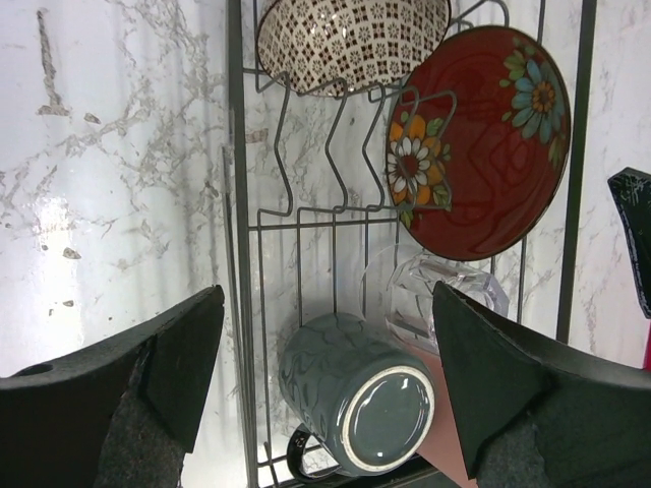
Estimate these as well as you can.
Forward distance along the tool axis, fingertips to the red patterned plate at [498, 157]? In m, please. 0.131 m
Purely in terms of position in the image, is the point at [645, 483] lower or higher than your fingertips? Lower
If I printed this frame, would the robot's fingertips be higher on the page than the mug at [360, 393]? Yes
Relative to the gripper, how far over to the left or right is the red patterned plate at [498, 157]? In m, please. Right 0.113 m
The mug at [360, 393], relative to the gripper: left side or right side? Right
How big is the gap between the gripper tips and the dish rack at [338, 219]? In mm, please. 196 mm
